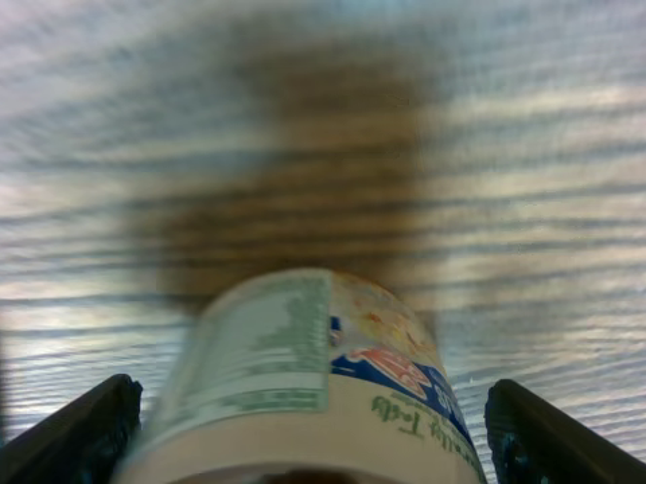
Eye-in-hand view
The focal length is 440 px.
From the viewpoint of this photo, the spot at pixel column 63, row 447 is 6.8 cm away.
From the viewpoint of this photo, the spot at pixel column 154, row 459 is 6.3 cm away.
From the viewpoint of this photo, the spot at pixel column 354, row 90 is 9.2 cm away.
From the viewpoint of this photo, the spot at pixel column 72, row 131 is 9.5 cm away.
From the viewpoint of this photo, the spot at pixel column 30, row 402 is 12.4 cm away.
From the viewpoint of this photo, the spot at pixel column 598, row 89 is 9.1 cm away.
